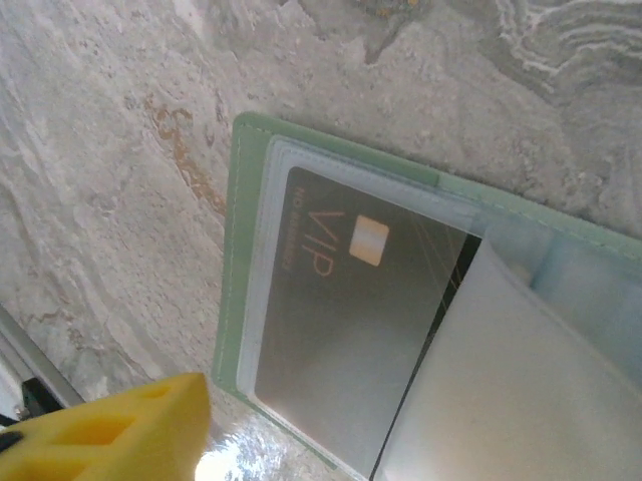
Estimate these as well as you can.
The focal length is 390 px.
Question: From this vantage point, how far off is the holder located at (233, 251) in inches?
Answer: 5.4 in

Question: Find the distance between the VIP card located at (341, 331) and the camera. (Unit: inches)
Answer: 4.6 in

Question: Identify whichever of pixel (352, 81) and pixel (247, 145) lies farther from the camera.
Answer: pixel (247, 145)

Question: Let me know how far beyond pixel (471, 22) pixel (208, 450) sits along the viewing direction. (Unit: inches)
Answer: 4.2 in

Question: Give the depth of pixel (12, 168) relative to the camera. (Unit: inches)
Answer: 9.5 in

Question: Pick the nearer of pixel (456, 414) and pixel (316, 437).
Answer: pixel (456, 414)

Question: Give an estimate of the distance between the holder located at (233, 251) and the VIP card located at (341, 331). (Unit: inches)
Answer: 1.9 in

